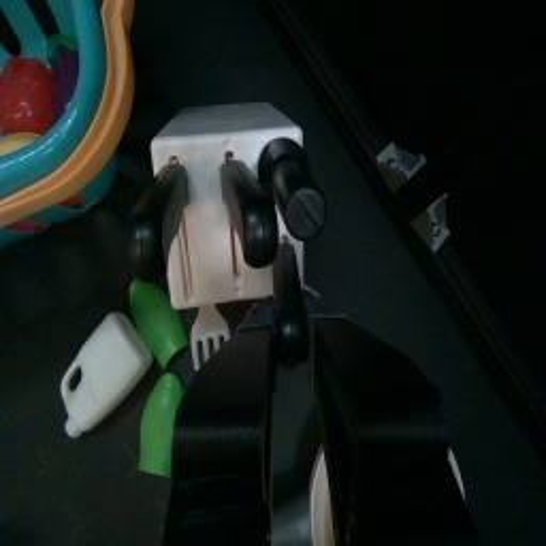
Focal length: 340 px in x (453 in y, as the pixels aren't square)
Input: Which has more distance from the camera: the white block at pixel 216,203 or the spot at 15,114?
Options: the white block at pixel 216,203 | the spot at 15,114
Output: the spot at 15,114
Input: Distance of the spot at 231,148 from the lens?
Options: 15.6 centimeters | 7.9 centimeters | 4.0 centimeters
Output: 15.6 centimeters
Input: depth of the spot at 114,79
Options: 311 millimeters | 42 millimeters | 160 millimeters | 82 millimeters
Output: 160 millimeters
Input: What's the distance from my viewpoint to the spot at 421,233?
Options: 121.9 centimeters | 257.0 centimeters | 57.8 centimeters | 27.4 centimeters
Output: 27.4 centimeters
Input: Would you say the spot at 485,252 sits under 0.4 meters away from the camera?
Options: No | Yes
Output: Yes
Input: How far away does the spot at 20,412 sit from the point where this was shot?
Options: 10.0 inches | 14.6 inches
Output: 10.0 inches
